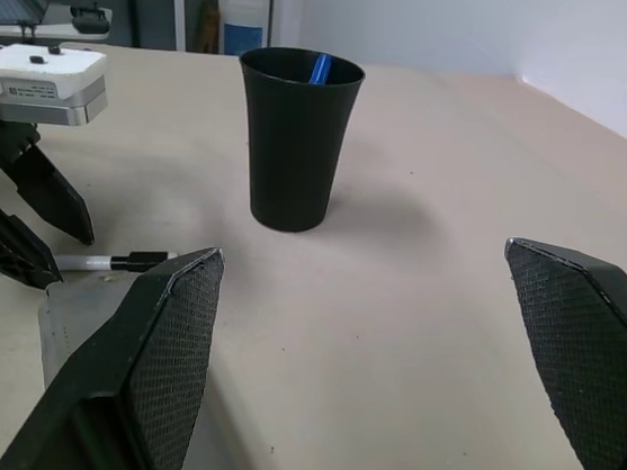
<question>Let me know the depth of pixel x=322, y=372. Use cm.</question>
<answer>21.6 cm</answer>
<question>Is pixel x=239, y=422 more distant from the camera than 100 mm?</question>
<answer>yes</answer>
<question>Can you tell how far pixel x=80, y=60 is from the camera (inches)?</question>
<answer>8.4 in</answer>
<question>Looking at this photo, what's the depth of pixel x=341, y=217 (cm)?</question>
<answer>32.9 cm</answer>
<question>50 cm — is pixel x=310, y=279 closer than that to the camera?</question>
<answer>yes</answer>
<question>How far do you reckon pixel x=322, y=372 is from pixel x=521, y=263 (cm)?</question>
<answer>14.1 cm</answer>
